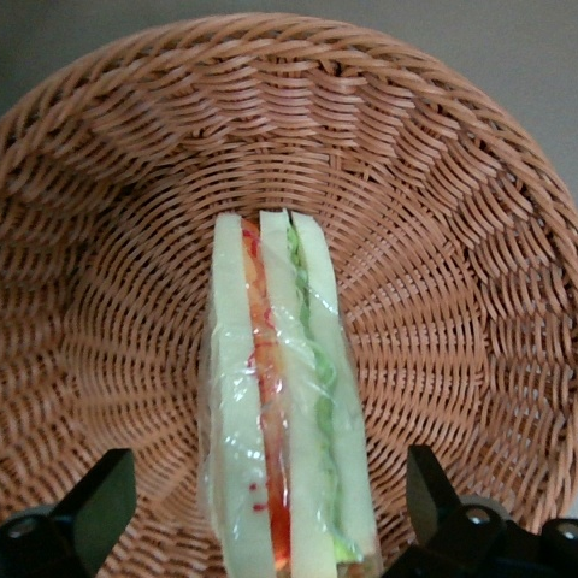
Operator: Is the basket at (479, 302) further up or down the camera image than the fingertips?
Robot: up
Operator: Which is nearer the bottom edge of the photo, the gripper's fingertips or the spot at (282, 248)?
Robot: the gripper's fingertips
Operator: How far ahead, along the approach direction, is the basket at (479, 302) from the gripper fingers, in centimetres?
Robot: 7.9
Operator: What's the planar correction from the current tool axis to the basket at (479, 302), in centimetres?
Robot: right: 8.5, up: 3.6
